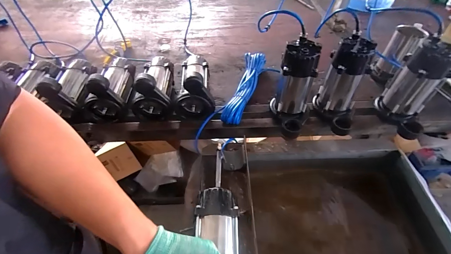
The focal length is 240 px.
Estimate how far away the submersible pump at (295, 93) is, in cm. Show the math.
Opposite edges: (309, 39), (283, 136)
True size ≈ 27.5 cm
Apparent size = √((309 − 283)² + (136 − 39)²) = 100 px
Distance from the camera = focal length × true size ÷ apparent size = 240 × 27.5 ÷ 100 = 66.0 cm
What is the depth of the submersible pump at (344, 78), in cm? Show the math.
Opposite edges: (364, 37), (332, 132)
True size ≈ 27.3 cm
Apparent size = √((364 − 332)² + (132 − 37)²) = 100 px
Distance from the camera = focal length × true size ÷ apparent size = 240 × 27.3 ÷ 100 = 65.5 cm
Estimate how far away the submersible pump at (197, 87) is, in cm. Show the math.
Opposite edges: (195, 54), (195, 119)
True size ≈ 20.6 cm
Apparent size = 119 − 54 = 65 px
Distance from the camera = focal length × true size ÷ apparent size = 240 × 20.6 ÷ 65 = 76.1 cm
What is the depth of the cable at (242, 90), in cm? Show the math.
Opposite edges: (257, 52), (229, 124)
True size ≈ 26.2 cm
Apparent size = √((257 − 229)² + (124 − 52)²) = 77 px
Distance from the camera = focal length × true size ÷ apparent size = 240 × 26.2 ÷ 77 = 81.7 cm
